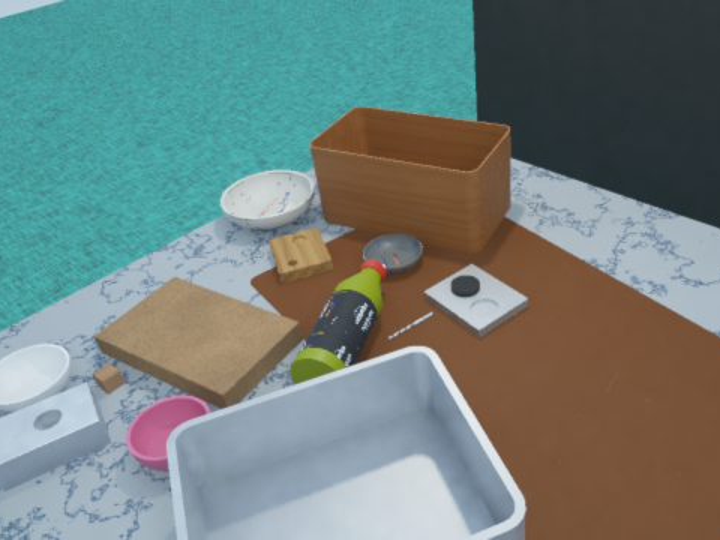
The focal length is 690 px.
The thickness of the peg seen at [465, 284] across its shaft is 3.4cm.
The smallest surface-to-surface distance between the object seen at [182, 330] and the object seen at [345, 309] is 2.5cm.
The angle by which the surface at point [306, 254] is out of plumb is 90 deg.
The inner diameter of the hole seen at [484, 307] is 3.2cm.
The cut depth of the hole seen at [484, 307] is 0.4cm.
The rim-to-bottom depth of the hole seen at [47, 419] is 1.5cm.
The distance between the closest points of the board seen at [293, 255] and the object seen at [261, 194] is 2.2cm.
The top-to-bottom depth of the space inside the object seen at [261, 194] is 3.2cm.
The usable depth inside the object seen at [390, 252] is 1.5cm.
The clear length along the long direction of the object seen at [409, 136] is 23.2cm.
